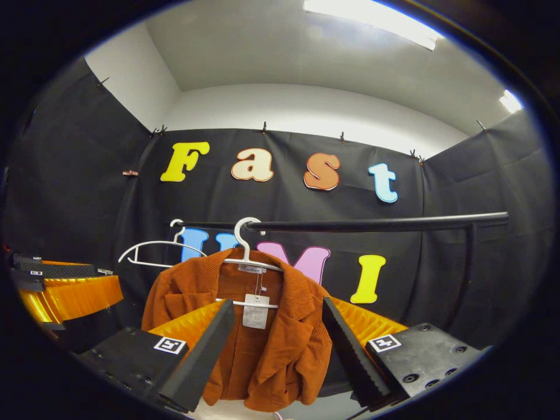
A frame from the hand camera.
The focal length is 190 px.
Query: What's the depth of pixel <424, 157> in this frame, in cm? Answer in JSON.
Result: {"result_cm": 107.4}
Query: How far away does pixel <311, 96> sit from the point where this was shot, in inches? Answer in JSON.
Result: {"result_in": 68.6}
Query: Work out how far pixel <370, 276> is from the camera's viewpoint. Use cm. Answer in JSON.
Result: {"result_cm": 79.2}
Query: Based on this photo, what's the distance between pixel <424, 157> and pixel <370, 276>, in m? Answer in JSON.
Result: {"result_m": 1.127}
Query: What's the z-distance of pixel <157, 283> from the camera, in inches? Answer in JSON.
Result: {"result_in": 10.8}
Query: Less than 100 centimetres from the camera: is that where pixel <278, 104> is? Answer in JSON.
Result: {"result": false}
